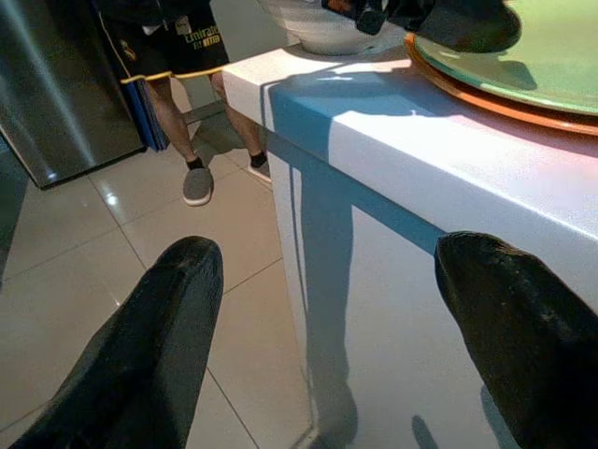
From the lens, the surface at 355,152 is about 9.1 inches away.
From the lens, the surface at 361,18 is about 7.5 inches away.
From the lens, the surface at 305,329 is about 20.6 inches away.
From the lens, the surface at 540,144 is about 7.1 inches away.
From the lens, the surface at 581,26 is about 10.5 inches away.
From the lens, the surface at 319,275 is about 15.6 inches away.
